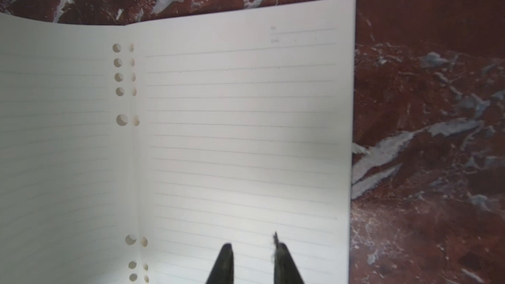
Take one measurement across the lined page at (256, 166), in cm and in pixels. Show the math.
True span ≈ 14.2 cm
Endpoints: (143, 164), (350, 168)
Span in the image = sqrt((350 - 143)^2 + (168 - 164)^2) = 207 px
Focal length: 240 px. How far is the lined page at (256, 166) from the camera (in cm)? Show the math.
Distance from the camera = focal length * true span / span in the image = 240 * 14.2 / 207 = 16.5 cm
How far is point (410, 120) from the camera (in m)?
0.125
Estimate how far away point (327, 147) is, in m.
0.139
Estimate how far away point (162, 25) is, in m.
0.164
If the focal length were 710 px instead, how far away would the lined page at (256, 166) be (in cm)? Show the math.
Distance from the camera = focal length * true span / span in the image = 710 * 14.2 / 207 = 48.7 cm
